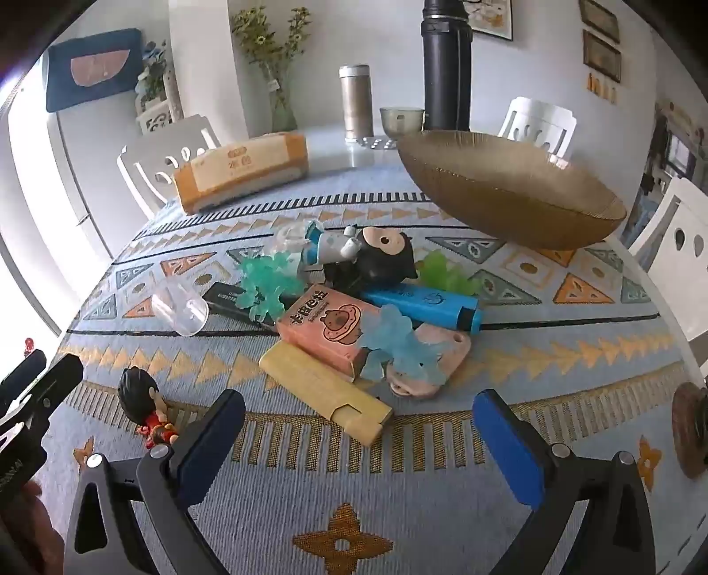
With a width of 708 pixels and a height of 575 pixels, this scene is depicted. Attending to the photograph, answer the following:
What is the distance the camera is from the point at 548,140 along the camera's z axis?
48.4 cm

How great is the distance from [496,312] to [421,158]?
0.212 m

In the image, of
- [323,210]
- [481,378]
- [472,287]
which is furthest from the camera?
[323,210]

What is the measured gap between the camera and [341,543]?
3.55 inches

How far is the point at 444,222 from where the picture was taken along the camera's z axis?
0.257m

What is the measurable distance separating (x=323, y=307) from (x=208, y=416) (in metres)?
0.095

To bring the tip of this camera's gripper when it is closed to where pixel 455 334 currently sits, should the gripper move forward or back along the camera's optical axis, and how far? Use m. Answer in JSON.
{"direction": "forward", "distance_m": 0.023}

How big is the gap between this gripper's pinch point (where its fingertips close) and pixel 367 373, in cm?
1.0

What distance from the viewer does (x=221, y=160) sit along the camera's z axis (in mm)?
295

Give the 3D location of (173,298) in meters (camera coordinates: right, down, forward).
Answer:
(-0.133, -0.012, 0.166)

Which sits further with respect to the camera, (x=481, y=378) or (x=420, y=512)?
(x=481, y=378)

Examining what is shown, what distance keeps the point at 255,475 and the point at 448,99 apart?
0.644 metres

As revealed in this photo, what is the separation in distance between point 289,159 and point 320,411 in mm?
339

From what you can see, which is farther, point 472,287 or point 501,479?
point 472,287

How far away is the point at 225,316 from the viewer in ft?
0.613

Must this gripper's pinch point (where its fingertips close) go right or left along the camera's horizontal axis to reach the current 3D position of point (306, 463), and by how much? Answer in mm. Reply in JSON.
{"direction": "left", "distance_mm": 26}

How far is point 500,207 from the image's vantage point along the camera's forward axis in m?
0.164

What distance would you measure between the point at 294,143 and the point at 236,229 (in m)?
0.154

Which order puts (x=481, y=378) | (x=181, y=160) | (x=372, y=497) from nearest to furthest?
1. (x=372, y=497)
2. (x=481, y=378)
3. (x=181, y=160)

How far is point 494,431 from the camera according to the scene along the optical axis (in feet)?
0.278

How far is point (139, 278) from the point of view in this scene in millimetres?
240

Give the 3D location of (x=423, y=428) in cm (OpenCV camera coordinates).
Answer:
(3.4, 5.8, 12.7)

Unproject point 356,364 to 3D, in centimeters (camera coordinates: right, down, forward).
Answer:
(0.0, 2.6, 14.0)

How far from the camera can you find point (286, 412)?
13.7 centimetres

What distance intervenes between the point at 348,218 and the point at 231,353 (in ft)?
0.585

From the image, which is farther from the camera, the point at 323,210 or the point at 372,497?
the point at 323,210

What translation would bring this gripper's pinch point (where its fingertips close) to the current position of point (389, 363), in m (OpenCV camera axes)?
(0.015, -0.012, 0.006)
